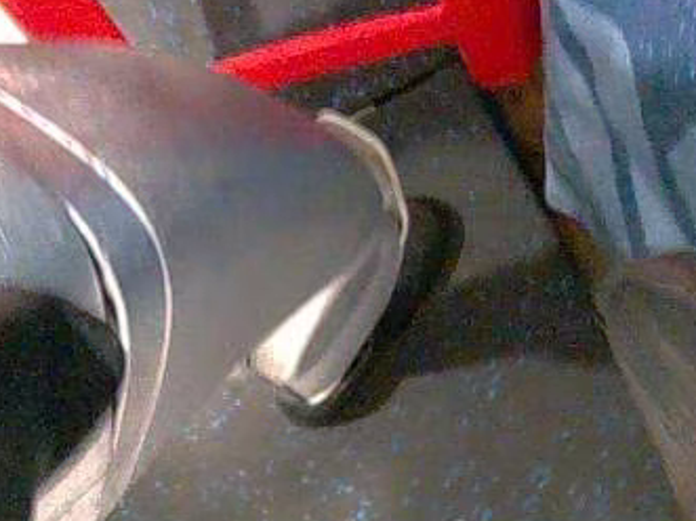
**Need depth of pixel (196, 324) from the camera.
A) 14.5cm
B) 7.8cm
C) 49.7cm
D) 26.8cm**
A

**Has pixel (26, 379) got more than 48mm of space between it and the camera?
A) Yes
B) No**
A

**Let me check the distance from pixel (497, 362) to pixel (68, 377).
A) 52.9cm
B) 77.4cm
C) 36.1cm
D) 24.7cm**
A

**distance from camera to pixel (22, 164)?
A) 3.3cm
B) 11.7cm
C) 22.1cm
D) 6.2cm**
B

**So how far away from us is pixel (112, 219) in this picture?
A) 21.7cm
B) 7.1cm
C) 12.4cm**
C

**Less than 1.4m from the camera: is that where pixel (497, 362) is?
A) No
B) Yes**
B

